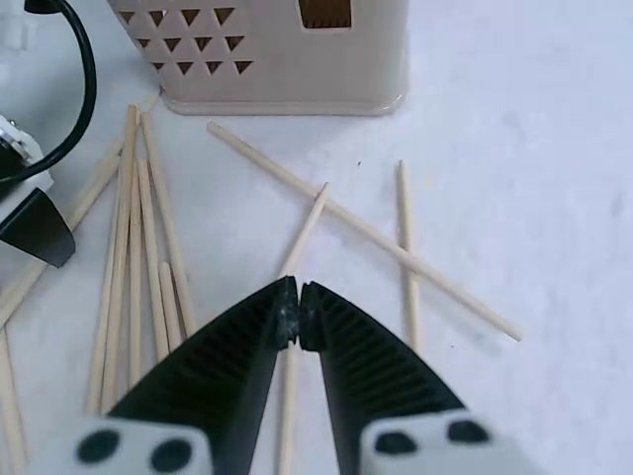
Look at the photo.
**Compared with pixel column 483, row 391, is pixel column 232, row 98 farther from the camera?
A. No
B. Yes**
B

**How far does the camera sit from pixel column 263, row 153?
A. 8.8cm
B. 15.0cm
C. 25.6cm
D. 43.5cm**
C

**How far does the camera sit from the single stick seen at column 310, row 223?
A. 34.6cm
B. 15.4cm
C. 23.1cm**
C

**Determine the distance from the single stick seen at column 310, row 223 to pixel column 232, row 98.
A. 14.2cm
B. 8.9cm**
B

**please estimate depth for pixel column 166, row 232
A. 24.1cm
B. 16.6cm
C. 35.1cm
D. 11.4cm**
A

**Need to know if pixel column 185, row 353 is further from the camera than pixel column 281, row 221.
A. No
B. Yes**
A

**What's the depth to pixel column 293, row 404?
A. 9.5cm
B. 19.3cm
C. 39.2cm**
B

**I'd like to know the distance between pixel column 263, row 153 and pixel column 281, row 221.
A. 3.2cm
B. 4.5cm
C. 9.3cm
D. 6.5cm**
B

